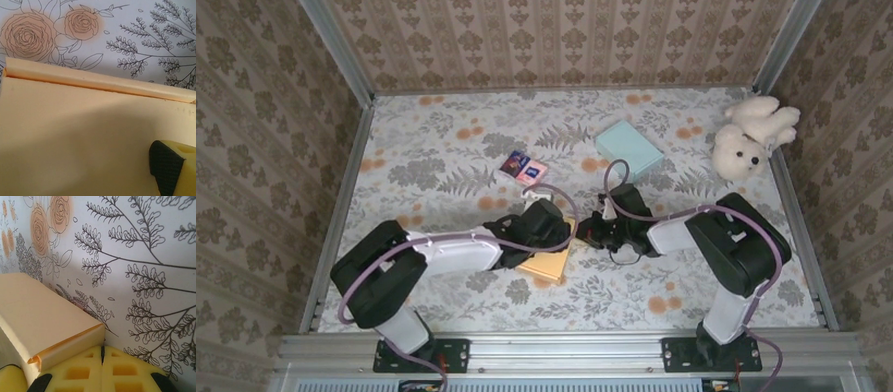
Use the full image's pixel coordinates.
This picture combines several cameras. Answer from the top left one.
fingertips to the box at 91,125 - right by 1 centimeter, up by 2 centimeters, back by 0 centimeters
